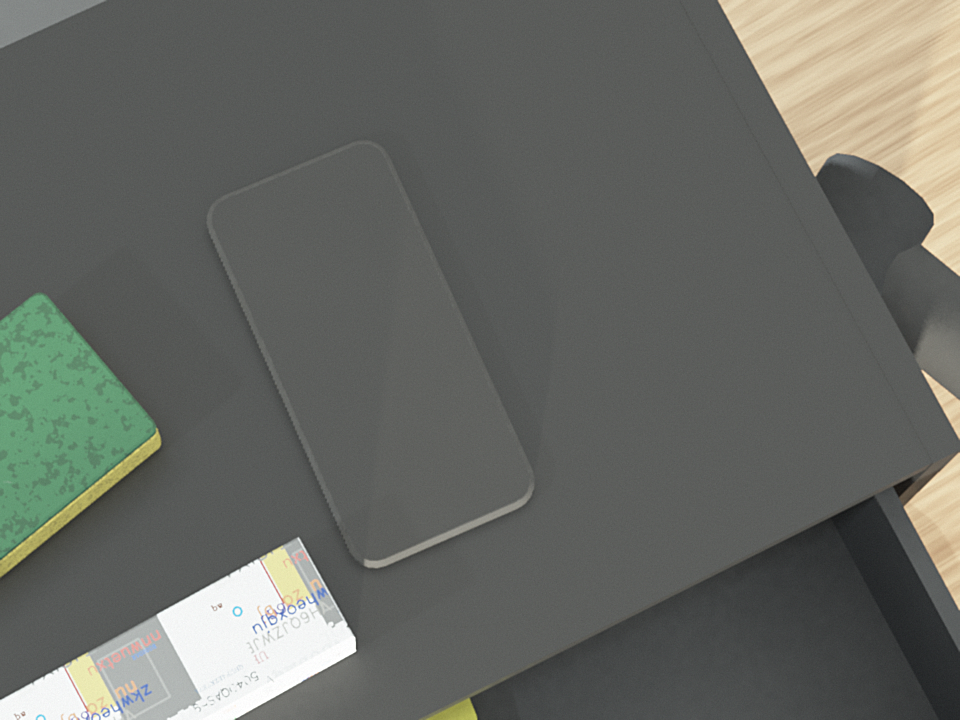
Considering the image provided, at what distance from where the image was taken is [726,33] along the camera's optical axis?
110.7 centimetres

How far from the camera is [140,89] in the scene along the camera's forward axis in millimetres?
1093

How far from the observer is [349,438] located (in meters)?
1.055

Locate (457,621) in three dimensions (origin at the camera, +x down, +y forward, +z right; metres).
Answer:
(0.099, 1.049, -0.009)

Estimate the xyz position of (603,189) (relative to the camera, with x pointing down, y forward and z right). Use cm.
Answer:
(-6.7, 109.1, 4.9)

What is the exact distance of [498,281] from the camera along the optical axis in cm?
108.0

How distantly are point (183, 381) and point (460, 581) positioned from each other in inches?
5.18

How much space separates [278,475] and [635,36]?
0.744 feet

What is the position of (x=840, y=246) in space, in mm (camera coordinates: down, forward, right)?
(-45, 1088, 142)

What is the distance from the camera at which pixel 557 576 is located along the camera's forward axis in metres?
1.054

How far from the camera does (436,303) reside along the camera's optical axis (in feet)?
3.507

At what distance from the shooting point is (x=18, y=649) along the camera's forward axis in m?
1.040

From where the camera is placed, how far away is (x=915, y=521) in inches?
68.37

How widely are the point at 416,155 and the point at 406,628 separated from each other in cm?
18.7

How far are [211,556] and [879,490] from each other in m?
0.258

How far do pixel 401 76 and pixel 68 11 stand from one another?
1385mm

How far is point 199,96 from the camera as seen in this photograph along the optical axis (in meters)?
1.093

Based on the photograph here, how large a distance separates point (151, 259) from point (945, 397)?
2.630ft
